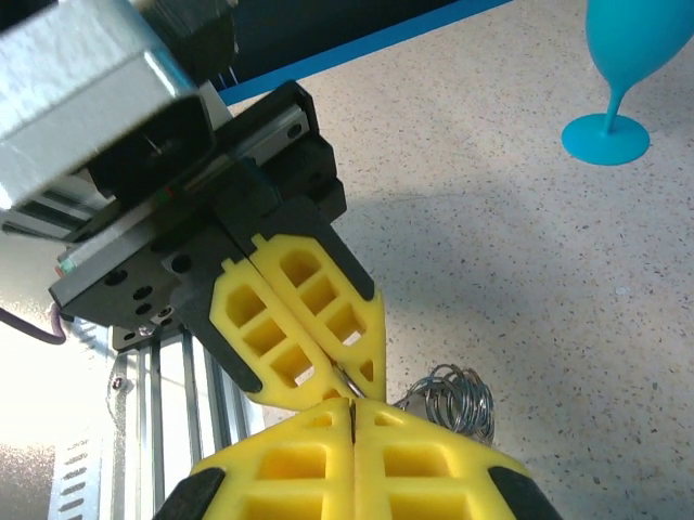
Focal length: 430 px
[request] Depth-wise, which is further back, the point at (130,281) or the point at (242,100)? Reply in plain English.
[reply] Measured from the camera, the farther of the point at (130,281) and the point at (242,100) is the point at (242,100).
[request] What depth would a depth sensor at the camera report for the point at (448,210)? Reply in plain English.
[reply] The point at (448,210) sits 39.2 cm from the camera.
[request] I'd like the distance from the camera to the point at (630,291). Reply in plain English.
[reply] The distance between the camera and the point at (630,291) comes out to 31.0 cm.
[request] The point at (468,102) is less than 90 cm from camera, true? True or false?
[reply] true
